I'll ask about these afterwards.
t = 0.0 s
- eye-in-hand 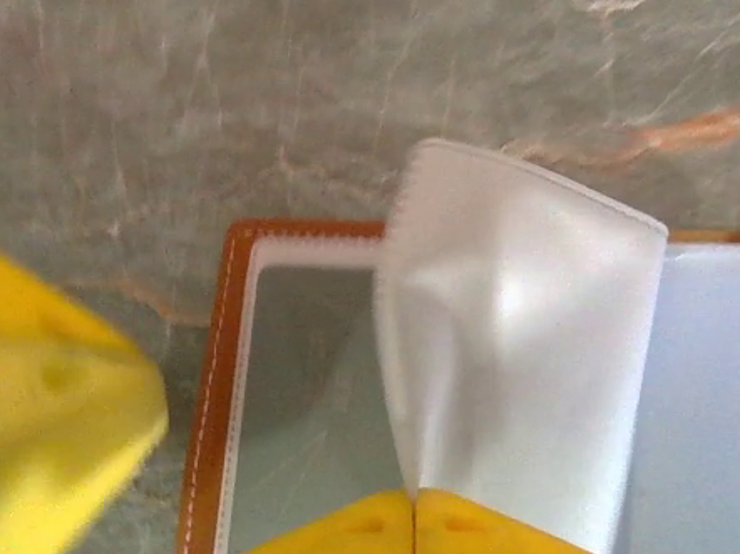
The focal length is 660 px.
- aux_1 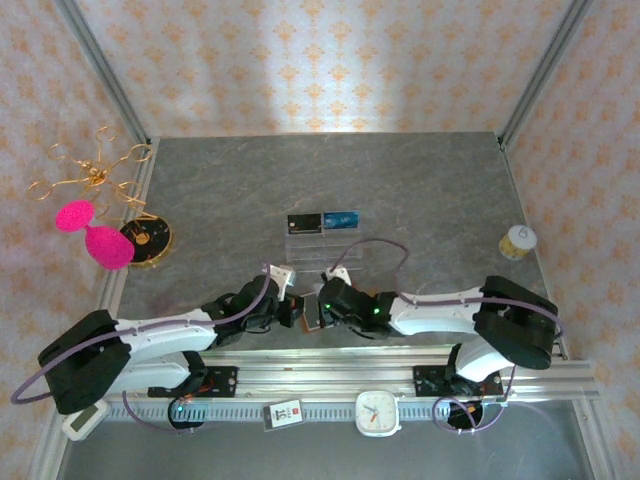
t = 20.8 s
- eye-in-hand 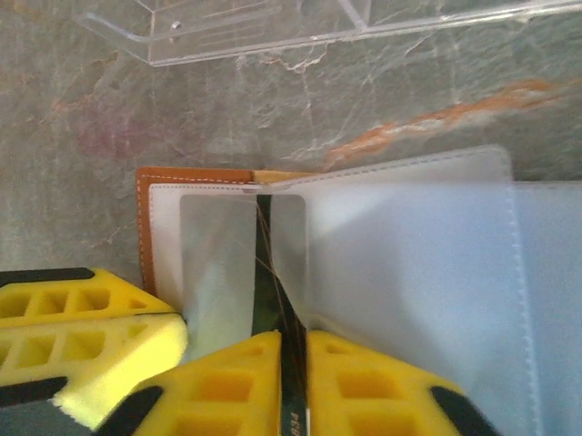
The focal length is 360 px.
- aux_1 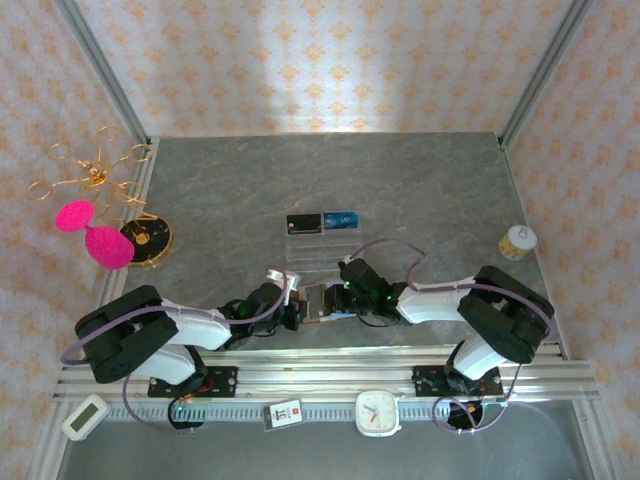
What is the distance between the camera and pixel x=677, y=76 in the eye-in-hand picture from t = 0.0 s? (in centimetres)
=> 11.8 centimeters
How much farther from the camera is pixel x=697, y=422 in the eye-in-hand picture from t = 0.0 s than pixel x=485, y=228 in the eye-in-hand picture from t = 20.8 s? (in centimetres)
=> 3.3 centimeters
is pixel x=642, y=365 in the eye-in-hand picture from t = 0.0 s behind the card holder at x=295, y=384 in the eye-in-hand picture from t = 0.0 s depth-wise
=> No
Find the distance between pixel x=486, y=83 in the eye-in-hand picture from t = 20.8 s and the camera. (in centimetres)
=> 7.5 centimeters
